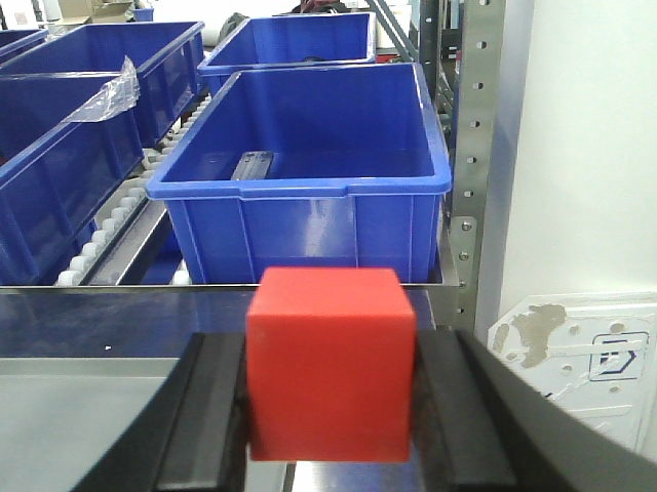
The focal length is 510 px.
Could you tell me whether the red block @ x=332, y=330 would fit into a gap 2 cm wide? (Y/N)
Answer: N
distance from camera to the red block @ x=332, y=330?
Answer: 9.5 cm
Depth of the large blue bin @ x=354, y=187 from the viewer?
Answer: 55.7 cm
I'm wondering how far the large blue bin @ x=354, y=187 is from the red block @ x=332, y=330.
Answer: 46.8 cm
